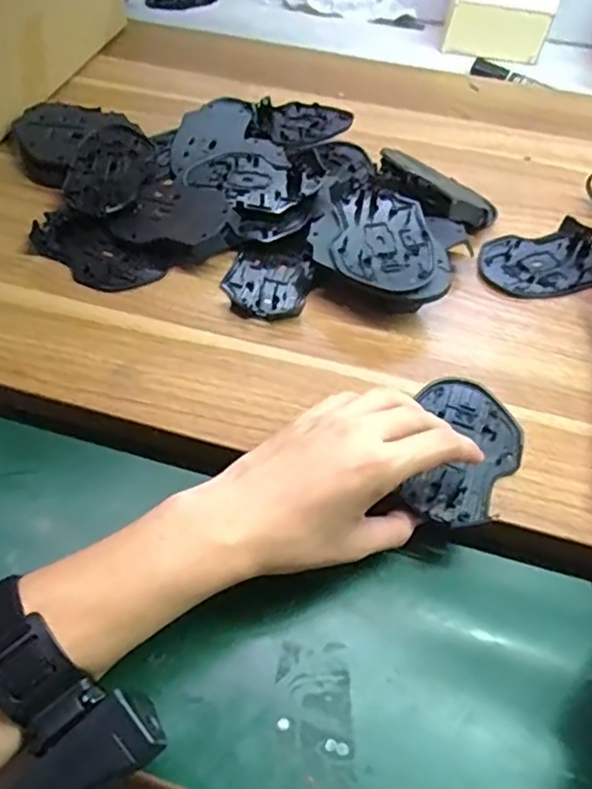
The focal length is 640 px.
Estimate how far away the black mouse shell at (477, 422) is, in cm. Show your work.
Edges: (454, 377), (454, 529)
Real size ≈ 9.6 cm
Size in the image = 529 - 377 = 152 px
Distance = focal length × real size / size in the image = 640 × 9.6 / 152 = 40.4 cm
